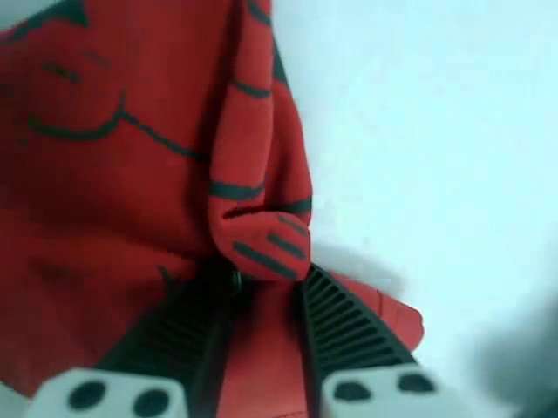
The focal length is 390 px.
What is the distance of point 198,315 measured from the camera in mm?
99

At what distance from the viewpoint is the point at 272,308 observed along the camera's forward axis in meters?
0.12

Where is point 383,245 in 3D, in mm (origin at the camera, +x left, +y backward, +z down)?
(-31, -129, 12)

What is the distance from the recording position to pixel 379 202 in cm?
12.0

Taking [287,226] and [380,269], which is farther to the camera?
[380,269]

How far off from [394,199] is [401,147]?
0.056 ft

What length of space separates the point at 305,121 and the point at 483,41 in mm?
47

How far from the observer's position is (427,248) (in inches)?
5.07

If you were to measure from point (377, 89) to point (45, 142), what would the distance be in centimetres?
8.8

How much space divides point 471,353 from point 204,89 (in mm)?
138

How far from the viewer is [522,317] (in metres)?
0.14

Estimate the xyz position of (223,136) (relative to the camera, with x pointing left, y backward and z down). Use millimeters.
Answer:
(16, -100, -19)

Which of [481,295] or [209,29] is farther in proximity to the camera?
[481,295]

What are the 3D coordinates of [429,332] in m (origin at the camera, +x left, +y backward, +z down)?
(-0.054, -0.149, 0.046)

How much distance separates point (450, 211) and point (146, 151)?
9.1 centimetres

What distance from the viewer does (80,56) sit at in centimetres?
9.4

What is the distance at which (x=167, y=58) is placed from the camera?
0.10m

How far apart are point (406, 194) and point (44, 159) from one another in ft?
0.34

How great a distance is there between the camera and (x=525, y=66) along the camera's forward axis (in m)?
0.10

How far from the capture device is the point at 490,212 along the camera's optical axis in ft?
0.39

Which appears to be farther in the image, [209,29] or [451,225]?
[451,225]
